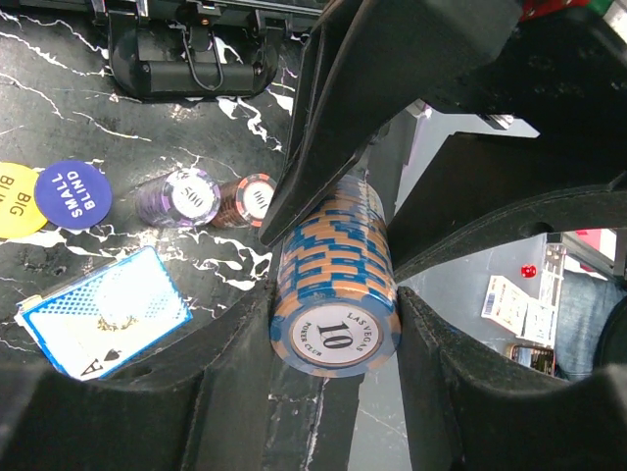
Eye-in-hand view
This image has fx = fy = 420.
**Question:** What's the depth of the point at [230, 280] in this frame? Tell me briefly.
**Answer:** Maybe 14.9 inches.

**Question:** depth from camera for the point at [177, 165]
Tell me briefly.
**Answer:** Depth: 13.9 inches.

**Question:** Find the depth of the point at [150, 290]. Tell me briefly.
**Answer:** Around 12.5 inches.

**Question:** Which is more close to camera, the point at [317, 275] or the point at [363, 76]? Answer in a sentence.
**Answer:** That's the point at [363, 76].

